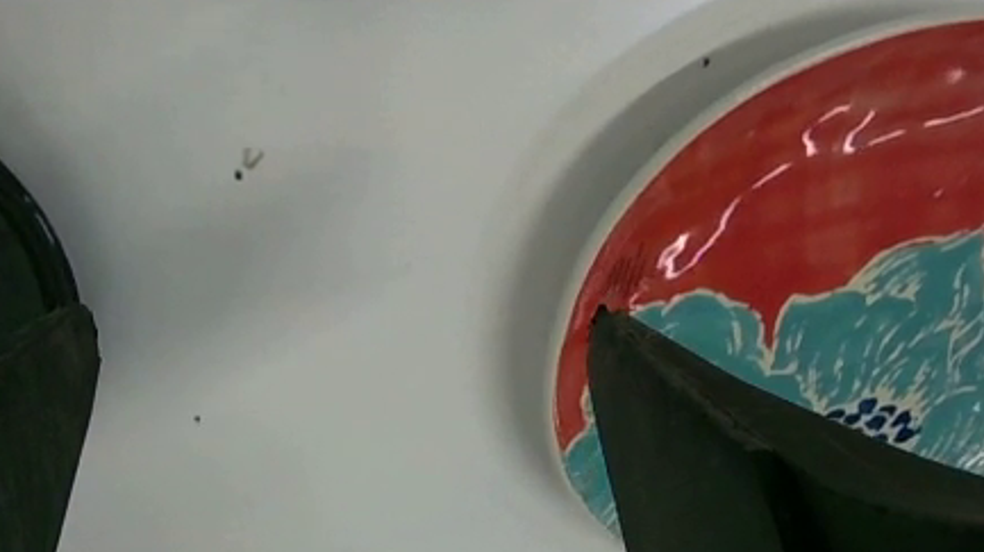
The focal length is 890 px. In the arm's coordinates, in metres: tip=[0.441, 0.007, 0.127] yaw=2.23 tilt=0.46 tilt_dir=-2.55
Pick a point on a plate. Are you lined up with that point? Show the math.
Plate: at (862, 237)
Spot straight below the gripper: (339, 123)
Error right in the picture ≈ 0.161 m
Error up in the picture ≈ -0.039 m
Picture right, in the arm's axes = (cos(yaw), sin(yaw)) = (cos(2.23), sin(2.23)) = (-0.612, 0.790)
Picture up, in the arm's axes = (-sin(yaw), cos(yaw)) = (-0.790, -0.612)
Move = error right × picture right + error up × picture up = 0.161 × (-0.612, 0.790) + (-0.039) × (-0.790, -0.612) = (-0.068, 0.151) m
New position = tip + move = (0.441, 0.007) + (-0.068, 0.151) = (0.373, 0.158) m
Distance to move = √((-0.068)² + 0.151²) = 0.166 m
Lined up (within 0.02 m)? 0.166 ≥ 0.02, so no
